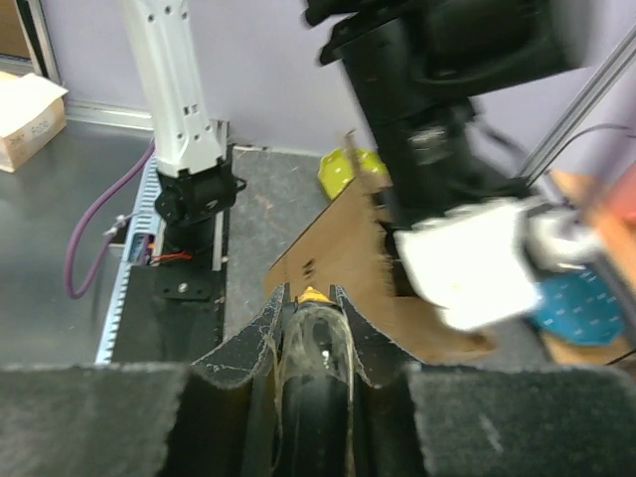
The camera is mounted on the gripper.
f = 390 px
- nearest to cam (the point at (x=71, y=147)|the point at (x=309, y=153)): point at (x=71, y=147)
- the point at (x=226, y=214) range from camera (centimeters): 61.1
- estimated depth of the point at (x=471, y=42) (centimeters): 16.9
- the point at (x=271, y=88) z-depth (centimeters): 73.1
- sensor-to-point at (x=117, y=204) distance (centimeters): 57.0
